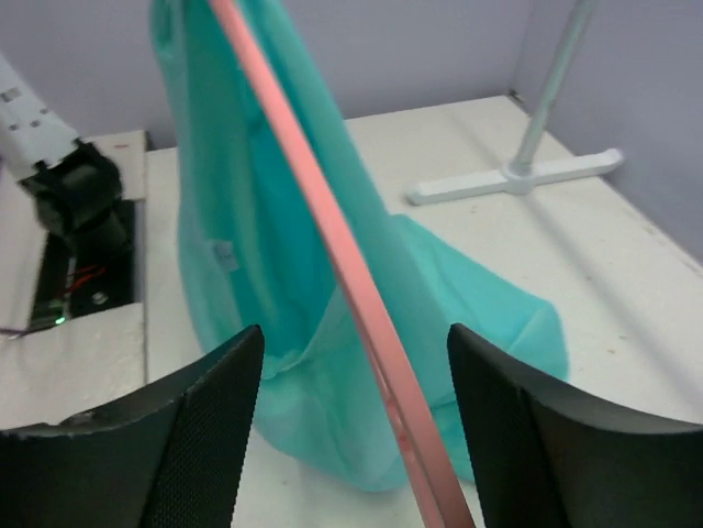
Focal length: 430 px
Question: Which has the larger depth value, pixel (65, 362) or pixel (114, 57)?
a. pixel (65, 362)
b. pixel (114, 57)
Answer: b

Question: i need the depth for pixel (450, 114)
a. 0.827 m
b. 2.932 m
c. 1.557 m
Answer: a

Question: Would you say pixel (116, 226) sits under 0.2 m away from the camera?
a. No
b. Yes
Answer: a

Question: How do pixel (100, 294) and pixel (55, 96) compare, which is closer to the camera?
a. pixel (100, 294)
b. pixel (55, 96)
Answer: a

Question: How far do you reckon pixel (450, 114) is from pixel (65, 362)?
a. 0.730 m
b. 0.478 m
Answer: a

Question: Can you tell how far pixel (107, 220) is from the camera?
a. 0.500 m
b. 0.313 m
Answer: a

